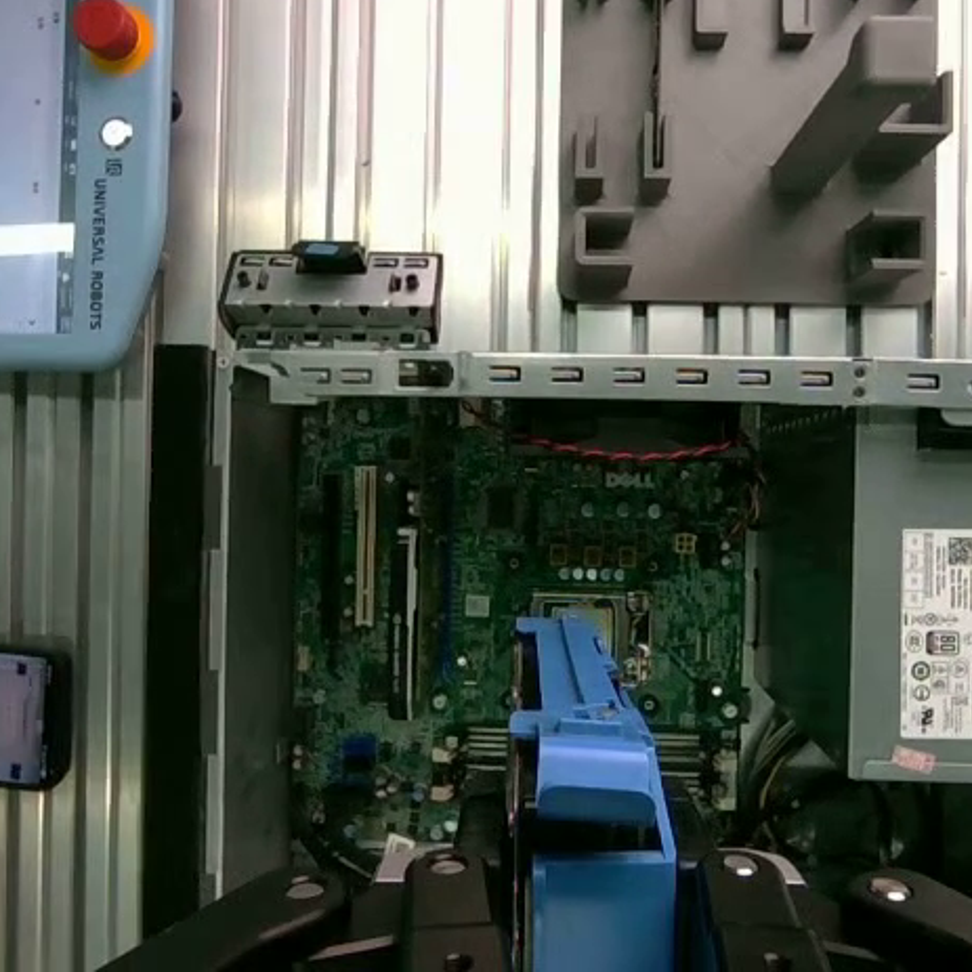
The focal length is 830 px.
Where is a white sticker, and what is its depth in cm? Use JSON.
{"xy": [958, 574], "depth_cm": 30.4}
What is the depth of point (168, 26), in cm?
43.8
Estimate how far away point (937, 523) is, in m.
0.305
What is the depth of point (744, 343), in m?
0.463
